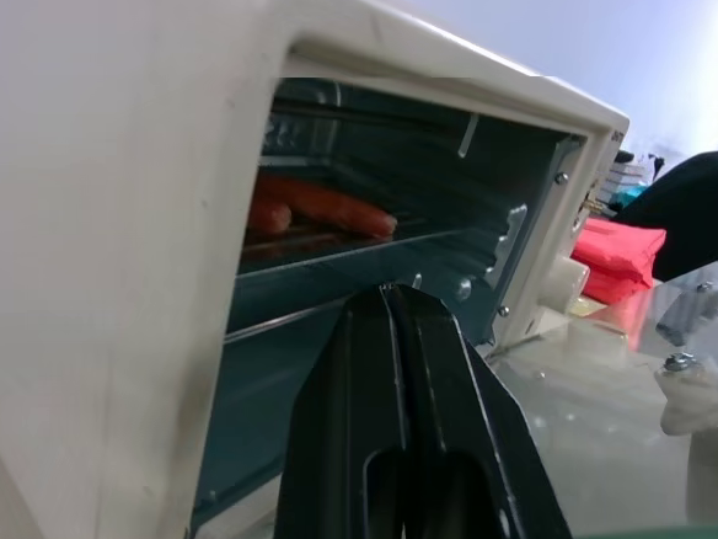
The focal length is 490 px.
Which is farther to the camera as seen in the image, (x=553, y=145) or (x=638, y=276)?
(x=638, y=276)

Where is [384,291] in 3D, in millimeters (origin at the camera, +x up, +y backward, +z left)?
(-4, -90, -5)

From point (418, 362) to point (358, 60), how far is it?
2.55 inches

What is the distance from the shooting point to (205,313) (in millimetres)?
86

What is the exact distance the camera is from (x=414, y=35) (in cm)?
10.7

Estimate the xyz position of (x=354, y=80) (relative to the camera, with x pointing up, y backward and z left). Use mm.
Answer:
(42, -107, 1)

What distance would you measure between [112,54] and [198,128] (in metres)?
0.01

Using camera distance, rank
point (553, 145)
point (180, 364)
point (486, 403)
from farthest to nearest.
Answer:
point (553, 145), point (180, 364), point (486, 403)

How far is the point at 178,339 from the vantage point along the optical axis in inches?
3.42

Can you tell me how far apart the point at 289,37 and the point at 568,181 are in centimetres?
25.9

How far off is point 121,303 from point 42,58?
0.148 ft

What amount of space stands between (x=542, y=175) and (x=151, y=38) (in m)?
0.28

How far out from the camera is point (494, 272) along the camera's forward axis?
1.139 feet

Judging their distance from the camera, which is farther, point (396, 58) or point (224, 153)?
point (396, 58)

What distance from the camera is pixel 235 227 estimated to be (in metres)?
0.09

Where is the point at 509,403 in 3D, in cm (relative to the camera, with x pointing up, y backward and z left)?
(-1.8, -6.7, -2.1)

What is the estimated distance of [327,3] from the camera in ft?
0.28

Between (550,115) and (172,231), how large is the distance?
0.18 meters

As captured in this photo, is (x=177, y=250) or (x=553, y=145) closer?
(x=177, y=250)

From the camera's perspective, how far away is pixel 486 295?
34.8 centimetres

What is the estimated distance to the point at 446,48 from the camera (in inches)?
4.64

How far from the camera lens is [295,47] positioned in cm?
8.6

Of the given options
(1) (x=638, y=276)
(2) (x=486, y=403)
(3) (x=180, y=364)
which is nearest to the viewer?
(2) (x=486, y=403)
